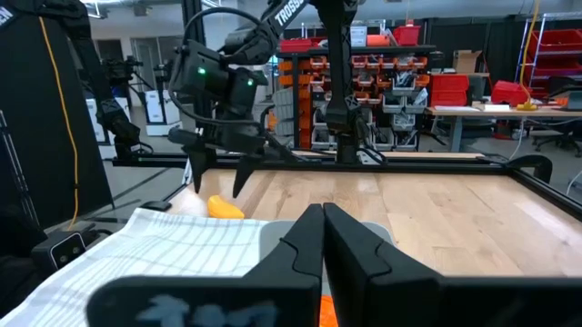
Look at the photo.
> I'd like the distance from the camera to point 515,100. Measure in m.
2.028 m
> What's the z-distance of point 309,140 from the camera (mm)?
2541 mm
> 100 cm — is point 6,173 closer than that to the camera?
nope
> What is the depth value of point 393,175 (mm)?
650 mm
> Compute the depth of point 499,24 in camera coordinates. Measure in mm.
3411 mm
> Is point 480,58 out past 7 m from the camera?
nope
